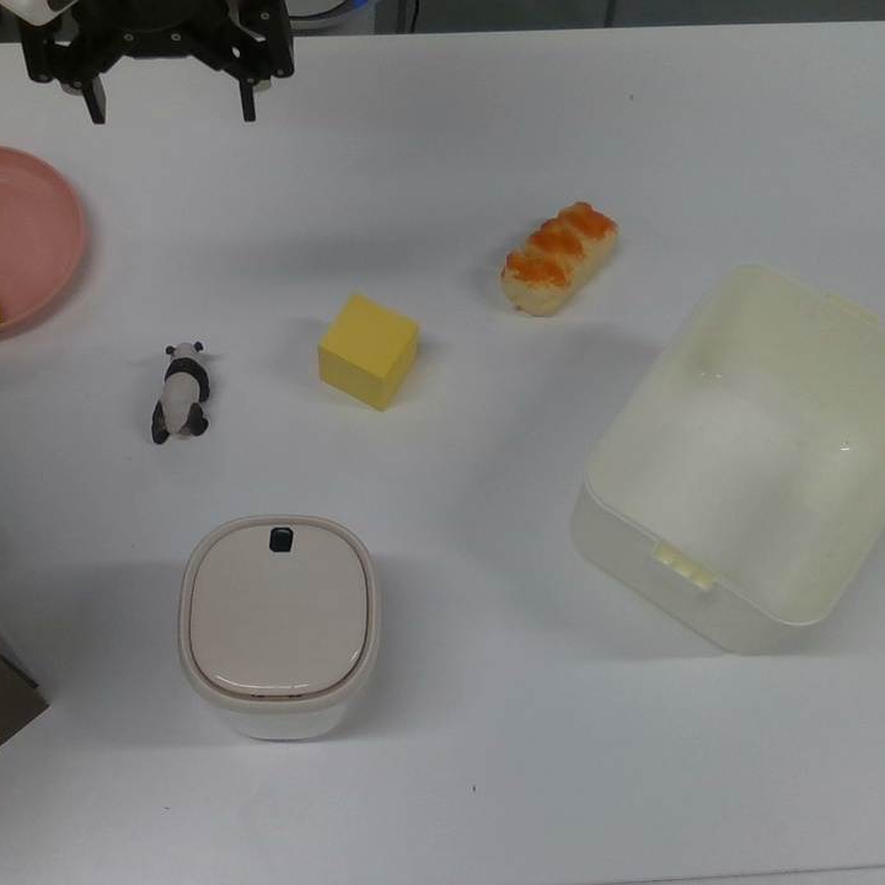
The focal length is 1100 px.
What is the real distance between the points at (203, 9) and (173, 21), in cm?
3.2
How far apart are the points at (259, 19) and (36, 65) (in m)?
0.14
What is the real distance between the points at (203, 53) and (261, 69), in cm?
4.2
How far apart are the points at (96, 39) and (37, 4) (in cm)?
14.3
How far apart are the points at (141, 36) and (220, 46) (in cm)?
4.6
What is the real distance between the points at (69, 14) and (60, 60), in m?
0.04
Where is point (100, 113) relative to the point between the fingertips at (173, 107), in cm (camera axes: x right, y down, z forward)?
-4.2, 0.8, -1.5
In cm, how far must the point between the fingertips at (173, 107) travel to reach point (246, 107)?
5.0
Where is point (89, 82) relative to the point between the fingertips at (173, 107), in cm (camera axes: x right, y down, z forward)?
-4.3, -0.3, -3.9
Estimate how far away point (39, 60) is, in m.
0.62
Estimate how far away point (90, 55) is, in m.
0.62
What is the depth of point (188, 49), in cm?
61.1
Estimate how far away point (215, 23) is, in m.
0.60
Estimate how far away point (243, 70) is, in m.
0.64
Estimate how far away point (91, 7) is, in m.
0.56
